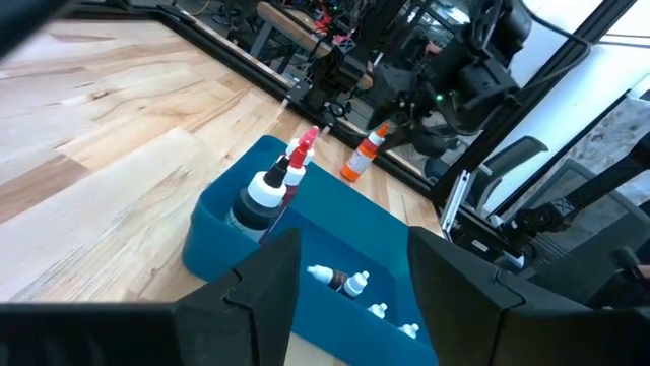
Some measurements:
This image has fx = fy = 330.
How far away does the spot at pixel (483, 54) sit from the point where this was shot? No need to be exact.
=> 43 cm
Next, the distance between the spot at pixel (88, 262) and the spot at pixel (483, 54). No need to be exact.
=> 48 cm
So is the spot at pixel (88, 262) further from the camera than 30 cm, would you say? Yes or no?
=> no
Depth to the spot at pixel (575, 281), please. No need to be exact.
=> 149 cm
